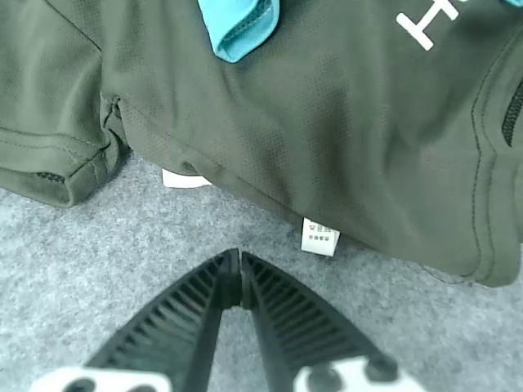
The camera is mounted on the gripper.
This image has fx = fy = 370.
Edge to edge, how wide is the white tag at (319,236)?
0.6 inches
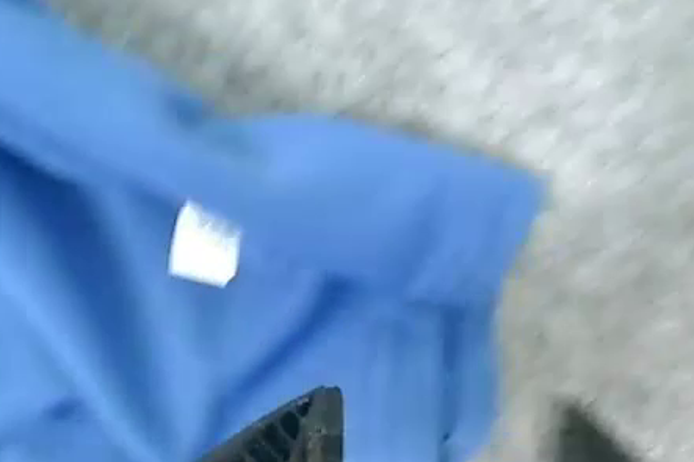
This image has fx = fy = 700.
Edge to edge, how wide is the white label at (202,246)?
0.7 inches
